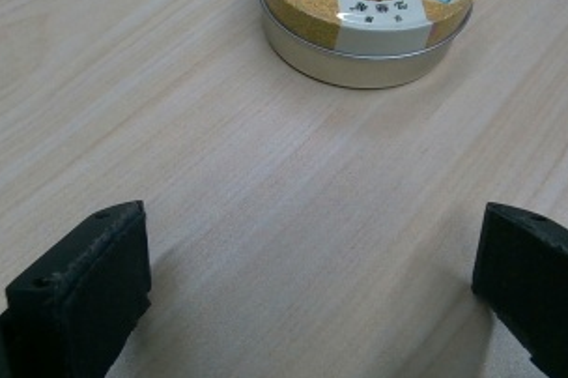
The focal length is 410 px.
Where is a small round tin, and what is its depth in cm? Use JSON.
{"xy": [363, 29], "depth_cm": 11.2}
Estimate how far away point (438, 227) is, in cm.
11.1
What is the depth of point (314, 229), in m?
0.111
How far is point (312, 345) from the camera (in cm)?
9.7
